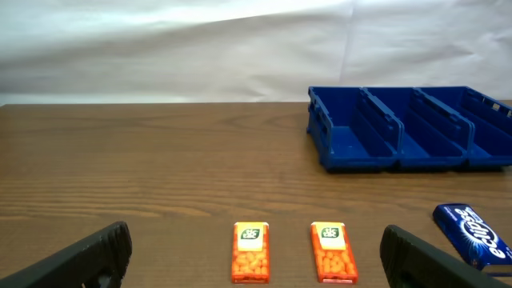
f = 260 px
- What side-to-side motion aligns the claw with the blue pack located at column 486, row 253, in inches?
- 8.7 in to the right.
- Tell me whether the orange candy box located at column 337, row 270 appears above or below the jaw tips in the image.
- Below.
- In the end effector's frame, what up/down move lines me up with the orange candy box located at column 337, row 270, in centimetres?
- 14.2 cm down.
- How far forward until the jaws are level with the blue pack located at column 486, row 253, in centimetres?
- 12.0 cm.
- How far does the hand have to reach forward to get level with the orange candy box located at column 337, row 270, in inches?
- 3.9 in.
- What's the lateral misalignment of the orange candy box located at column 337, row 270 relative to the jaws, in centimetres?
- 7.6 cm to the right.
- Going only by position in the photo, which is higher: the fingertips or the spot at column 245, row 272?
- The fingertips.
